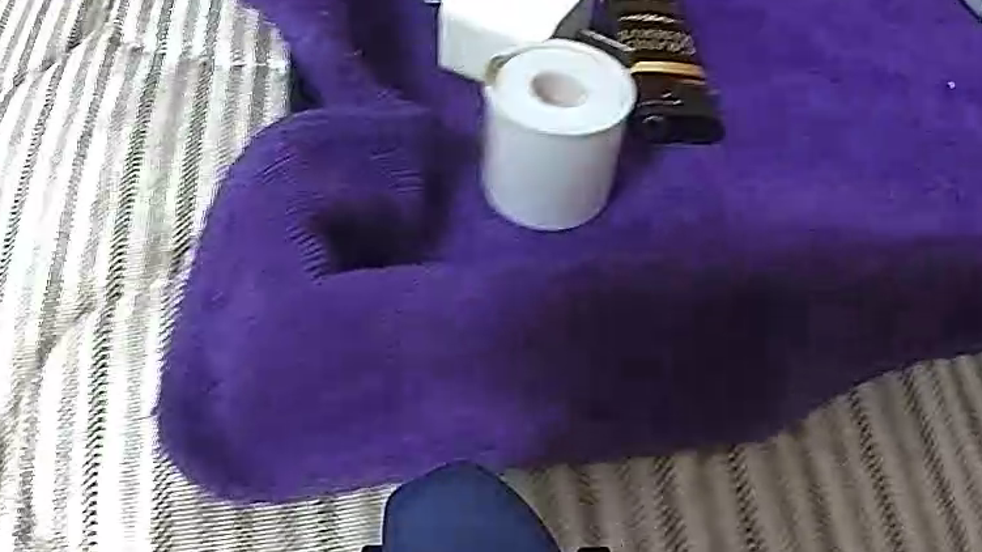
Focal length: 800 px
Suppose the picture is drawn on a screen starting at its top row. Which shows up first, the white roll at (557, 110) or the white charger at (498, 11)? the white charger
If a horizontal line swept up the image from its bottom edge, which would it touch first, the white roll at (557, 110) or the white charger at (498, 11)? the white roll
